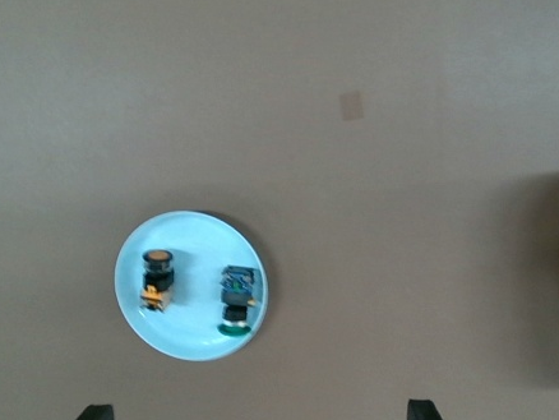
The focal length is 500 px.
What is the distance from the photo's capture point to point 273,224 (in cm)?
58.0

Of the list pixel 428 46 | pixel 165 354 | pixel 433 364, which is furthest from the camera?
pixel 165 354

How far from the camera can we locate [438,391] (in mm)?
583

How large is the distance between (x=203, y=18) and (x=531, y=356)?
0.54 meters

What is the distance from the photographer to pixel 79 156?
602 mm

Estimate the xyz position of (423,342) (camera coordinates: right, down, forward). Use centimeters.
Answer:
(17.1, 15.8, 57.6)

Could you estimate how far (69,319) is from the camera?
0.64 metres

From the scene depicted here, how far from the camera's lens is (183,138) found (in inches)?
22.80

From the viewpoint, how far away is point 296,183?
22.36 inches

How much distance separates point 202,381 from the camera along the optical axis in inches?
24.69

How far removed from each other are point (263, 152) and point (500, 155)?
26.1 cm

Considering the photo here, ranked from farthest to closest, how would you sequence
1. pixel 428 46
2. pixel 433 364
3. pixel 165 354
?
pixel 165 354, pixel 433 364, pixel 428 46

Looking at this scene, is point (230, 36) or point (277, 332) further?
point (277, 332)

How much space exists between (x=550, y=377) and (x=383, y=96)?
38.0cm

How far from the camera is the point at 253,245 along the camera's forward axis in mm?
588

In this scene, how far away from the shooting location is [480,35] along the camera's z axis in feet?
1.69

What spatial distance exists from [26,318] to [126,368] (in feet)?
0.48

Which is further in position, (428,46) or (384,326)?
(384,326)

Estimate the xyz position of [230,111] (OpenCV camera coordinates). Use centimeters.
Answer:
(-5.5, -11.1, 56.6)

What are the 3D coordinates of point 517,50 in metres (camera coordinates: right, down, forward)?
(0.249, -0.167, 0.511)

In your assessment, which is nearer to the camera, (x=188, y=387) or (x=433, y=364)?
(x=433, y=364)

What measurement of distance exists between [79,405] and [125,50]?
1.511ft

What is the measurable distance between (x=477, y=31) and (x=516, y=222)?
210 mm
